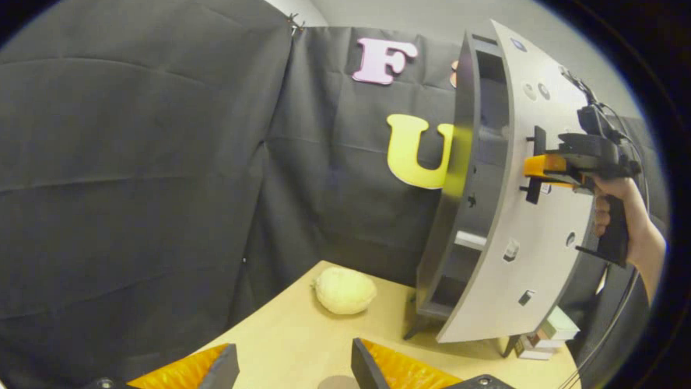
### Tell which is farther away: the point at column 193, row 295 or the point at column 324, row 148. Answer in a sentence.
The point at column 324, row 148 is more distant.

### how far between the point at column 278, row 318 and the point at column 193, row 295
(in meters) Tell me briefly.
~0.493 meters

### Depth to the point at column 228, row 121, please. (in meters) Answer in a sentence.
It's 0.857 meters away.

